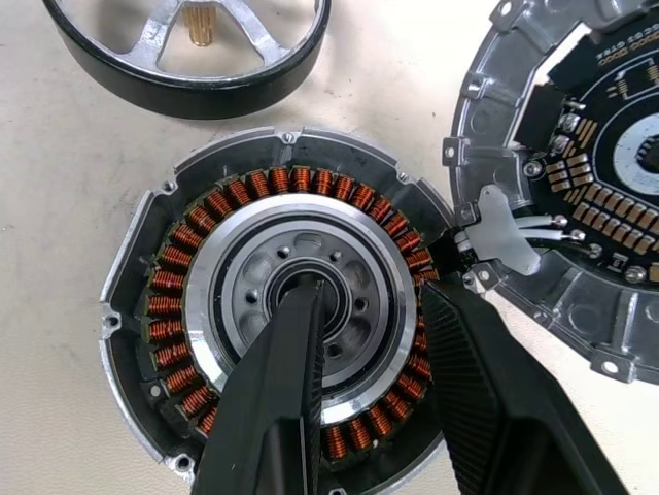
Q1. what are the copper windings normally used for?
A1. they carry current to make the magnetic field that turns the motor.

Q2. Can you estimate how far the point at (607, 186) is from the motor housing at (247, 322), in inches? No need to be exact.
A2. 3 inches

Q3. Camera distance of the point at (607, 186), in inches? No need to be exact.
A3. 3 inches

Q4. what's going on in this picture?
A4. a black gripper is reaching over an opened-up motor with a ring of copper coils, with a spoked ring and another housing part holding a circuit board lying nearby on a light surface.

